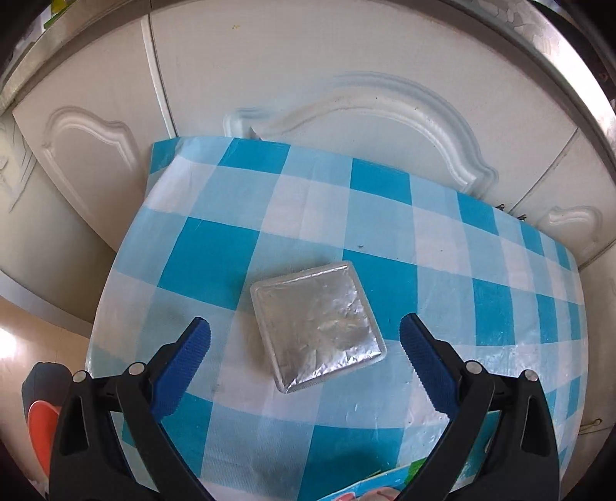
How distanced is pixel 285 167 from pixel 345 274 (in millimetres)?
103

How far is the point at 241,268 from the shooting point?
14.3 cm

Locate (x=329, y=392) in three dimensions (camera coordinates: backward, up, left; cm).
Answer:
(-11.4, -7.8, -1.4)

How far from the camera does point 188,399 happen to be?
4.02 inches

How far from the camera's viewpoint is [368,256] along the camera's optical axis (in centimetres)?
15.6

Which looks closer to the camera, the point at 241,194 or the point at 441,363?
the point at 441,363

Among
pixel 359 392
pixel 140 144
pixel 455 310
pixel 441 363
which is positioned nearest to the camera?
pixel 441 363

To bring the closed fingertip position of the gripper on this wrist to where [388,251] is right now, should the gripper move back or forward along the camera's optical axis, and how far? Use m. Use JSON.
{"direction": "forward", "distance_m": 0.029}

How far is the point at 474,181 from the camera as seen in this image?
196 mm

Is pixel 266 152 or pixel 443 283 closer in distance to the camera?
pixel 443 283

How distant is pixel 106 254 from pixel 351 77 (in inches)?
32.65

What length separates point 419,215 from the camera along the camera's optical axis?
0.18 metres

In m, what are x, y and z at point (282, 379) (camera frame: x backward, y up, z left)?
(-0.109, -0.066, 0.012)

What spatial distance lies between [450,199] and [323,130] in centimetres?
13.7

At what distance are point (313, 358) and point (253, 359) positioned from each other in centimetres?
3.3

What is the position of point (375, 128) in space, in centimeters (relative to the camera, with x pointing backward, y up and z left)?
(-17.6, 10.5, -6.1)

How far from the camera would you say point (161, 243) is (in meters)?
0.14

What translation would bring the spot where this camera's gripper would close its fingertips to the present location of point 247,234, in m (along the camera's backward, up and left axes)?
(-0.024, 0.046, 0.038)

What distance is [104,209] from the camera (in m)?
0.34

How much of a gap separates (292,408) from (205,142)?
22.5 centimetres

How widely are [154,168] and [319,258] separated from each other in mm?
195

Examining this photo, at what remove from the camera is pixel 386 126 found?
0.565 ft

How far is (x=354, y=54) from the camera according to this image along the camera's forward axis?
0.12 metres

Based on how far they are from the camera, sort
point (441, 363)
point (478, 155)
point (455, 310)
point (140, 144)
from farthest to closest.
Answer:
point (140, 144), point (478, 155), point (455, 310), point (441, 363)

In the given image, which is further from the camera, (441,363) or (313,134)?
(313,134)

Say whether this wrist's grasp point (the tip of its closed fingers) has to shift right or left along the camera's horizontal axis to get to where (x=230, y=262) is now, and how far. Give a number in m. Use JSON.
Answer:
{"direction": "left", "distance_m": 0.046}

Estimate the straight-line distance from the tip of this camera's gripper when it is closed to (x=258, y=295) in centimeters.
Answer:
2.8
